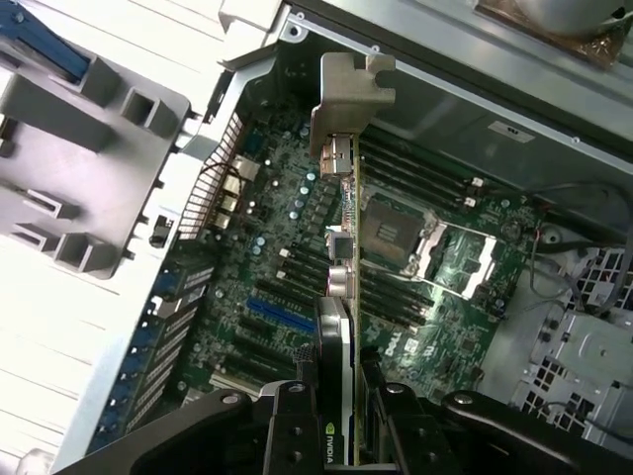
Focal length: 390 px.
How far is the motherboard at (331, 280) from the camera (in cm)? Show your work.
True size: about 30.3 cm
Edges: (204, 238), (493, 334)
Apparent size = sqrt((493 - 204)^2 + (334 - 238)^2) = 305 px
Distance from the camera = focal length * true size / apparent size = 390 * 30.3 / 305 = 38.7 cm
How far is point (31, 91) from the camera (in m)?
0.273
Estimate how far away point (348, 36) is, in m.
0.236
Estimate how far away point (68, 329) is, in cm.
40.2
